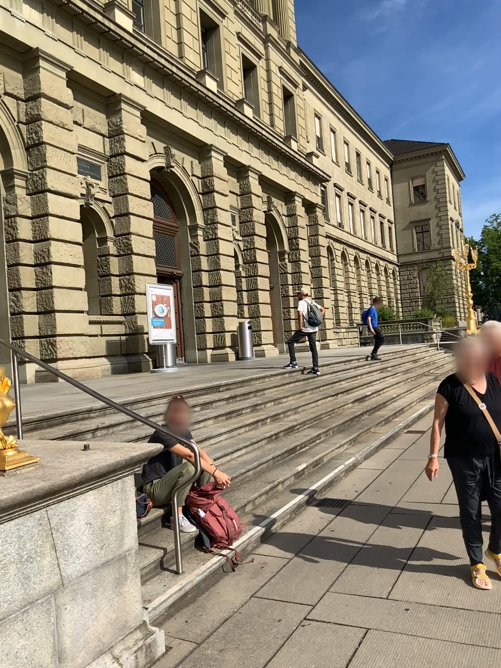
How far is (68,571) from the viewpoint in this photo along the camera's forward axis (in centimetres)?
261

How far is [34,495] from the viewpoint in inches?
93.3

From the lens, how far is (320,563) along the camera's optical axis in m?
4.04

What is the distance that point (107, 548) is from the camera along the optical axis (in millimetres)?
2848

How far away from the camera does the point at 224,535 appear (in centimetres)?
432

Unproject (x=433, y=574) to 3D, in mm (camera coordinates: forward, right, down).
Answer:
(3742, 1237, 1665)

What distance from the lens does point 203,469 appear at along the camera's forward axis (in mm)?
4410

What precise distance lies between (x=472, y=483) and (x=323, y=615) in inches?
49.8

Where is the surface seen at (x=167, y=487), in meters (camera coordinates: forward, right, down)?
(4.30, -0.64, 1.25)

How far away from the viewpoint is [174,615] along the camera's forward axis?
11.1ft

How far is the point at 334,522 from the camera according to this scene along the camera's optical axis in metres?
4.73

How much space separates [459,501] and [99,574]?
2322mm

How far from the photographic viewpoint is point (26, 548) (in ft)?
7.89

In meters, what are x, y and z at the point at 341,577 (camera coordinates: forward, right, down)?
(3.80, 0.63, 1.71)
